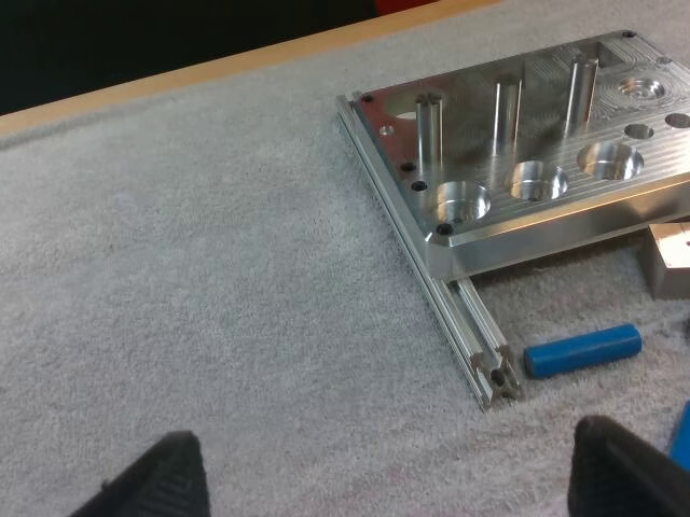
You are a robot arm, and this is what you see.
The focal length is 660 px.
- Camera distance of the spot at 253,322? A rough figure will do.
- roughly 17 inches
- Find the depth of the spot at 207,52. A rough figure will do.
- roughly 41 inches
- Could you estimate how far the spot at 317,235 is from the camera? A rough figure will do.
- roughly 19 inches
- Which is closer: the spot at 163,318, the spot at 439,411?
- the spot at 439,411
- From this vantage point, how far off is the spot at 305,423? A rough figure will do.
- roughly 15 inches
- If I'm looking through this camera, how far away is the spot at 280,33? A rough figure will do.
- roughly 41 inches
